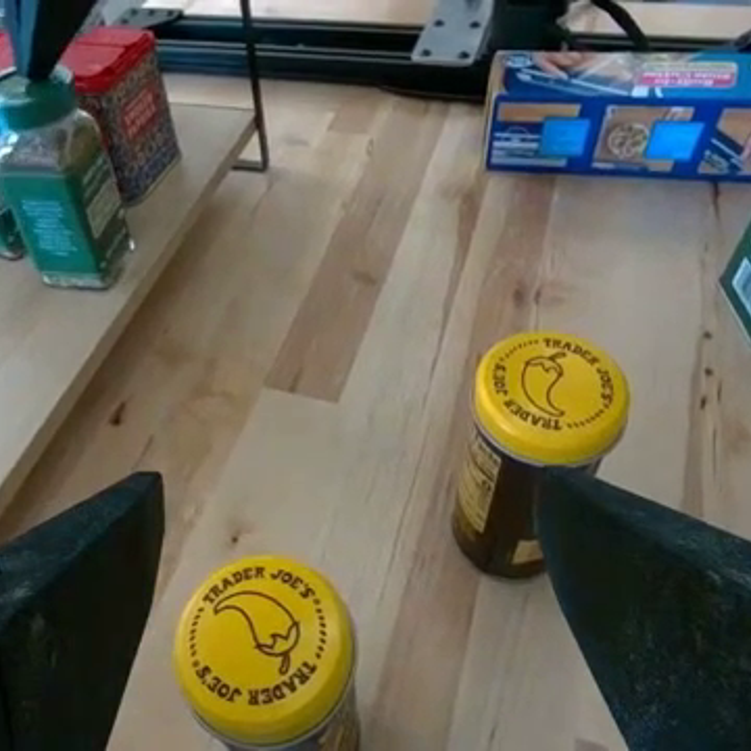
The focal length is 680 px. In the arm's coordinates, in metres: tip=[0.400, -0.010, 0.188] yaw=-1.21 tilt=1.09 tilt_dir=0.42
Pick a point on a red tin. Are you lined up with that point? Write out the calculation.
Red tin: pixel (119, 105)
Spot straight below the gripper: (354, 682)
Offset right in the picture ≈ -0.110 m
Offset up in the picture ≈ 0.313 m
Picture right, in the arm's axes = (cos(yaw), sin(yaw)) = (cos(-1.21), sin(-1.21)) = (0.353, -0.936)
Picture up, in the arm's axes = (-sin(yaw), cos(yaw)) = (0.936, 0.353)
Move = offset right × picture right + offset up × picture up = -0.110 × (0.353, -0.936) + 0.313 × (0.936, 0.353) = (0.254, 0.213) m
Target = tip + move = (0.400, -0.010) + (0.254, 0.213) = (0.654, 0.203) m
Distance to move = √(0.254² + 0.213²) = 0.331 m
Lined up (within 0.02 m)? 0.331 ≥ 0.02, so no
